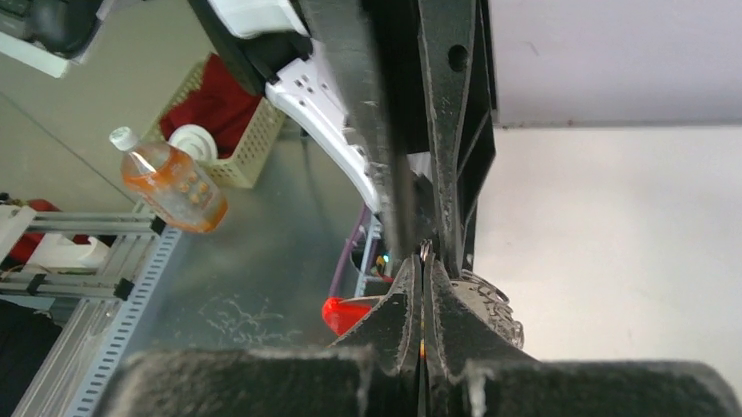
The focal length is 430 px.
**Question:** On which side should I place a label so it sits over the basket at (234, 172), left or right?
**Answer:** left

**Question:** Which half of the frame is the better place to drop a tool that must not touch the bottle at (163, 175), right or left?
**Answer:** right

